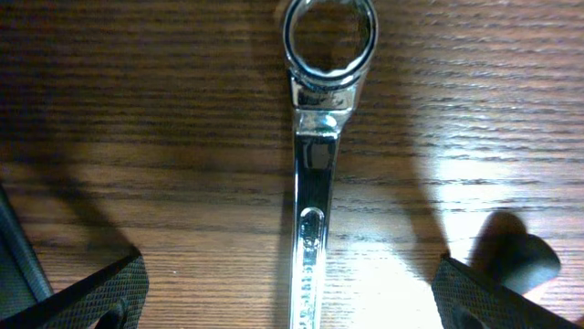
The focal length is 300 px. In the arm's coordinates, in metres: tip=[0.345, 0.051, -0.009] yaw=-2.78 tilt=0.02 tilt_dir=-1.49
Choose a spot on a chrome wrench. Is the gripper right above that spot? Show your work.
Chrome wrench: pixel (314, 210)
Spot straight below the gripper: (288, 272)
Error right in the image ≈ 0.007 m
Error up in the image ≈ 0.025 m
Image right, in the arm's axes = (cos(yaw), sin(yaw)) = (cos(-2.78), sin(-2.78)) = (-0.935, -0.354)
Image up, in the arm's axes = (-sin(yaw), cos(yaw)) = (0.354, -0.935)
Move = error right × image right + error up × image up = 0.007 × (-0.935, -0.354) + 0.025 × (0.354, -0.935) = (0.002, -0.026) m
Target = tip + move = (0.345, 0.051) + (0.002, -0.026) = (0.347, 0.025) m
Distance to move = √(0.002² + (-0.026)²) = 0.026 m
Lined up (within 0.02 m)? 0.026 ≥ 0.02, so no
